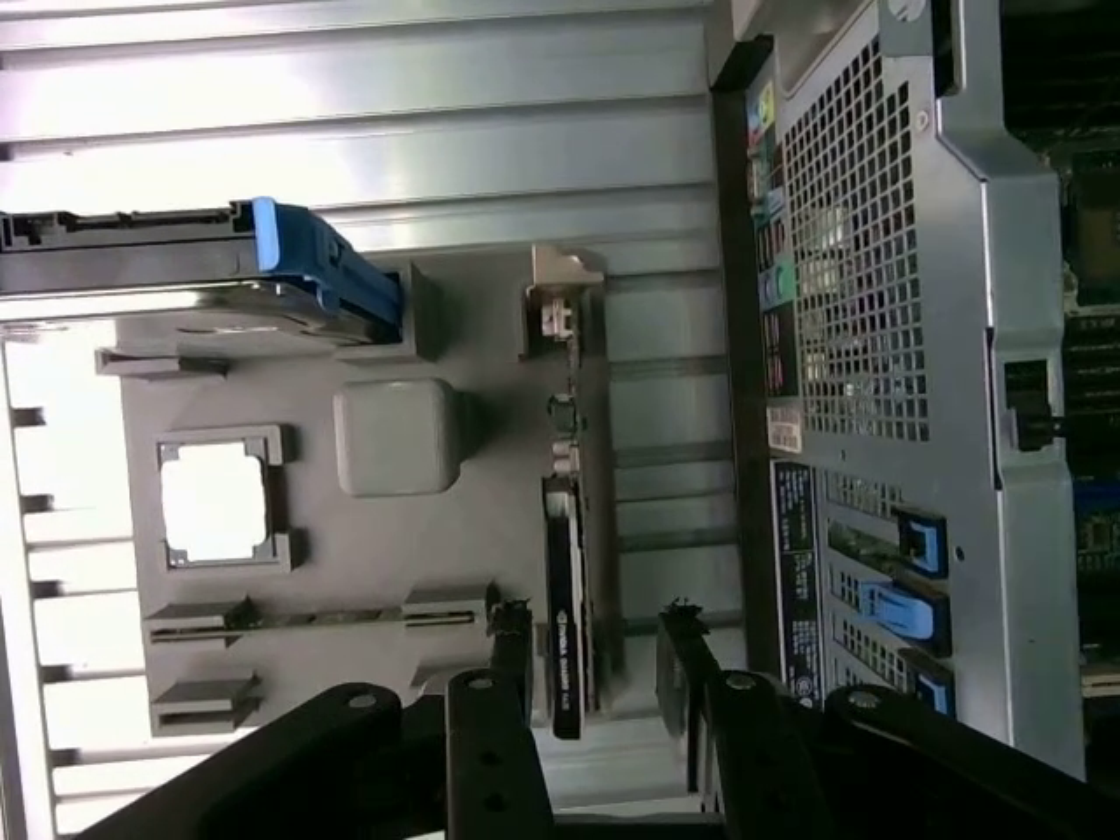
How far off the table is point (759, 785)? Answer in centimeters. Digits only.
24.1
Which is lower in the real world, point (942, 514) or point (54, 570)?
point (54, 570)
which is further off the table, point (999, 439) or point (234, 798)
point (234, 798)
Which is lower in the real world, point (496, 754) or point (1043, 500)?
point (1043, 500)
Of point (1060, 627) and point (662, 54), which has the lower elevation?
point (662, 54)
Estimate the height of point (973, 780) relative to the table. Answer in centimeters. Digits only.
23.7
